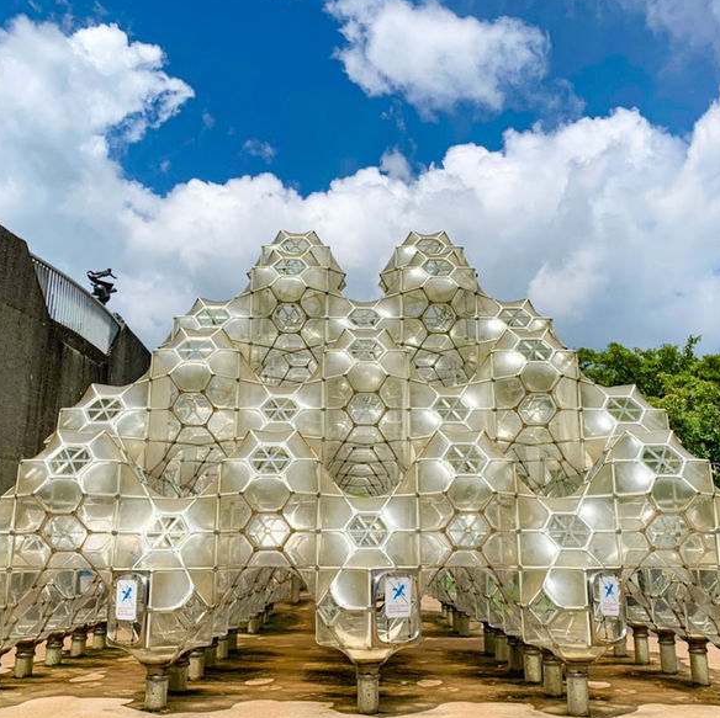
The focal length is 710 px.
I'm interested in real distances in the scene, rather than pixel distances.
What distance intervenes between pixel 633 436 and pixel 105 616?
1464 centimetres

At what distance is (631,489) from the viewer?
1478 cm

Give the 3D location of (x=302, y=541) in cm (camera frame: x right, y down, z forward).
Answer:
(-119, 378, 1470)

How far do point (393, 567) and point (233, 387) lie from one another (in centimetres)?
685

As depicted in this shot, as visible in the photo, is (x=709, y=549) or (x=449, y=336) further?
(x=449, y=336)

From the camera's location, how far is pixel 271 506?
47.8 feet

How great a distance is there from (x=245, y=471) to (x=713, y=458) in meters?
18.2

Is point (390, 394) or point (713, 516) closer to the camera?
point (713, 516)

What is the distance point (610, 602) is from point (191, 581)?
26.7 feet

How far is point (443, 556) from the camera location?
1462cm

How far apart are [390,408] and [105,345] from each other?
1826cm

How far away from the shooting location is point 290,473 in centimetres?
1477

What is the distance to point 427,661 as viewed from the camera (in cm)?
2096

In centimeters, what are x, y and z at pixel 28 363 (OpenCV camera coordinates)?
(-1130, 17, 2439)

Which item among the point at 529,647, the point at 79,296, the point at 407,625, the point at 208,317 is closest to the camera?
the point at 407,625

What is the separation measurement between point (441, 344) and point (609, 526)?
858cm

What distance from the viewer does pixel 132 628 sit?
13.4 metres

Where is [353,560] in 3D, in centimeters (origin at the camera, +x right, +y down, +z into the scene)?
(-13, 399, 1395)

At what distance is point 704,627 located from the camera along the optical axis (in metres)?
16.0

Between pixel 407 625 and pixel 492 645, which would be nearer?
pixel 407 625

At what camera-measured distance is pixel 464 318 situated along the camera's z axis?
70.5 ft

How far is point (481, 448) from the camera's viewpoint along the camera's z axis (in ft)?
49.8

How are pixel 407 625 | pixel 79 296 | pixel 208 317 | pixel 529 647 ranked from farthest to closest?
1. pixel 79 296
2. pixel 208 317
3. pixel 529 647
4. pixel 407 625
